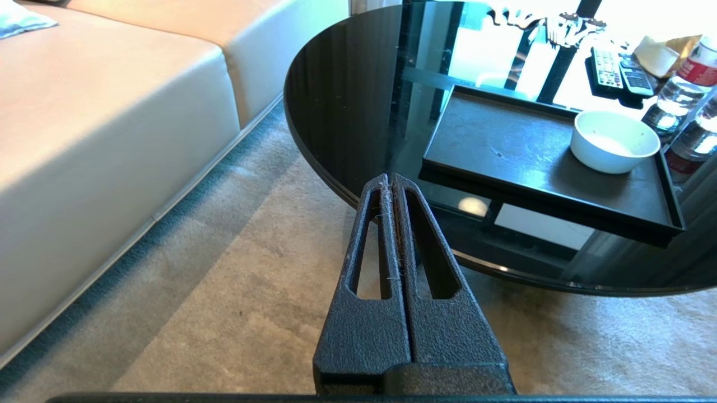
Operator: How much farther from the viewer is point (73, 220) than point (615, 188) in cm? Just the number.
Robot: 13.0
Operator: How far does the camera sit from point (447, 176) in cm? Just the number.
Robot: 54.1
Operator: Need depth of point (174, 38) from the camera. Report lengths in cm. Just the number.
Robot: 89.4
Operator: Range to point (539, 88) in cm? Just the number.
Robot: 74.0
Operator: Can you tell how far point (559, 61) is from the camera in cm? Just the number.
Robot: 82.3
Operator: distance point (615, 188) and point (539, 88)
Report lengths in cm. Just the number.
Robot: 30.0
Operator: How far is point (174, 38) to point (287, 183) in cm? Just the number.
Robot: 48.6
